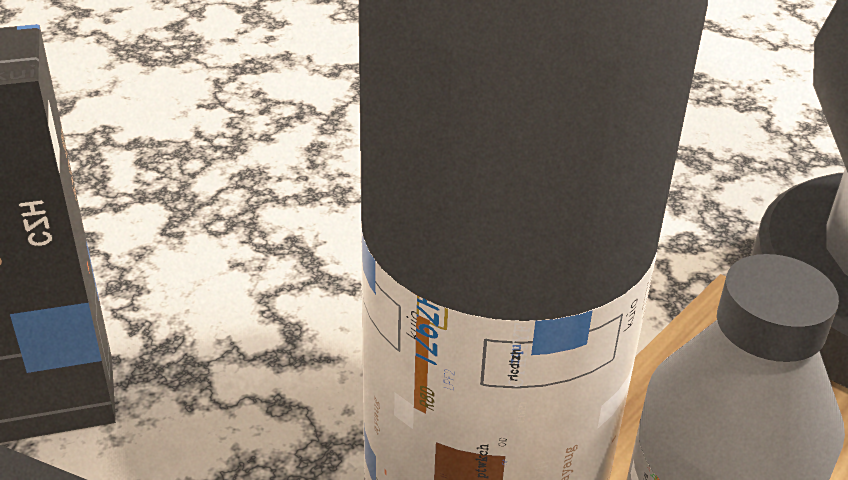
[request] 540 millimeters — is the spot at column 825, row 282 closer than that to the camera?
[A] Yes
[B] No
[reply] A
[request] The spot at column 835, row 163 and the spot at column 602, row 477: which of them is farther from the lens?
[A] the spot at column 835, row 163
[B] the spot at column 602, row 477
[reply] A
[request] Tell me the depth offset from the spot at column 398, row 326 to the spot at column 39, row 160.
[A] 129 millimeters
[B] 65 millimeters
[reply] B
